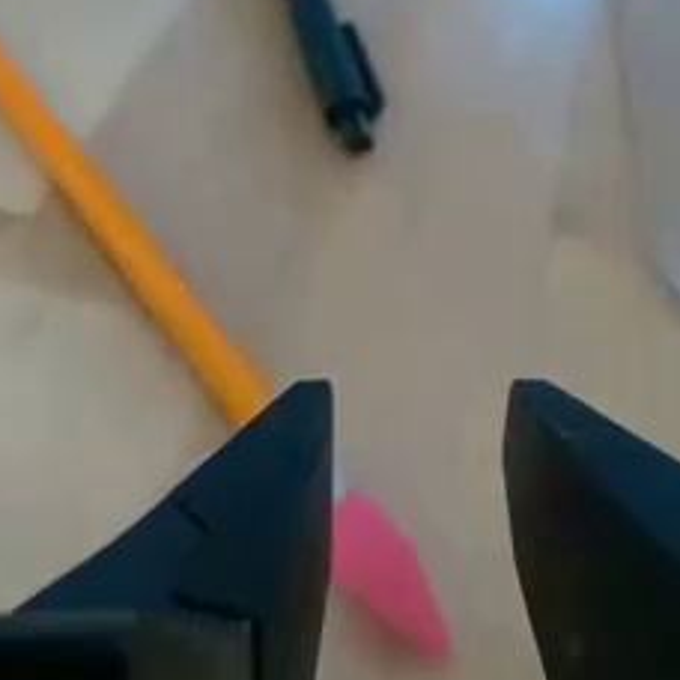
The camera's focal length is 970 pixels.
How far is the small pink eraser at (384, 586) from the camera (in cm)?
13.7
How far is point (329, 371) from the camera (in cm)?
16.2
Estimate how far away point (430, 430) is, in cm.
15.5
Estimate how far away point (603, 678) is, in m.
0.077
